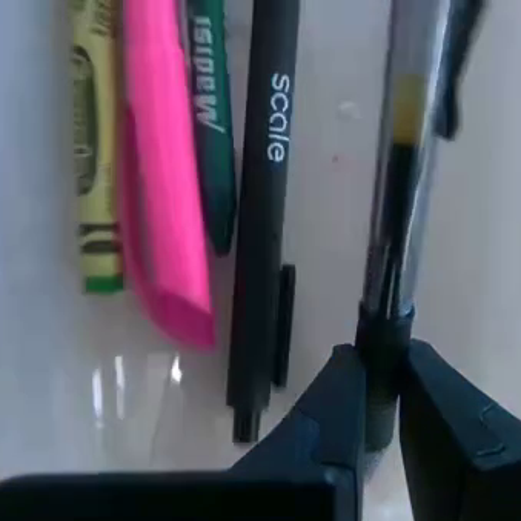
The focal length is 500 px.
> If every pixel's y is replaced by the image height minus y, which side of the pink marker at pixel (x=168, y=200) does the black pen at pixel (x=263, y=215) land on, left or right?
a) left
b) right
b
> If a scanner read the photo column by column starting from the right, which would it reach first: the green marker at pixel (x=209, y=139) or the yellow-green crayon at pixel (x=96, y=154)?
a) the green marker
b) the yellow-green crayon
a
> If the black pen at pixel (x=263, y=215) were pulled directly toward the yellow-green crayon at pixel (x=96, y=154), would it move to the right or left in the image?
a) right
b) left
b
